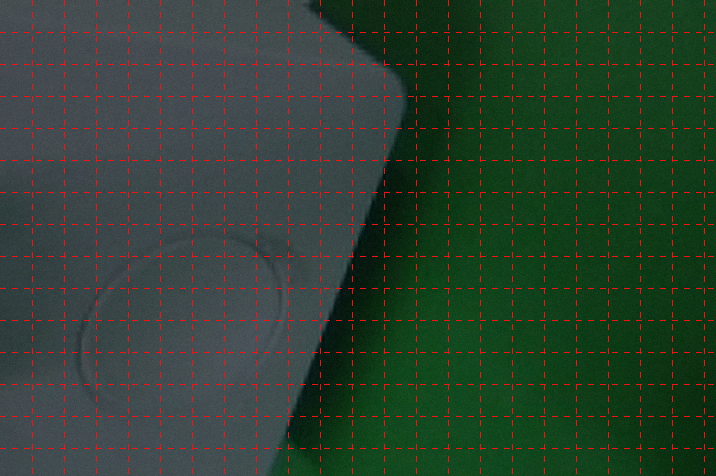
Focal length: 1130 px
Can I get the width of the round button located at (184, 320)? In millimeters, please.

approximately 33 millimeters

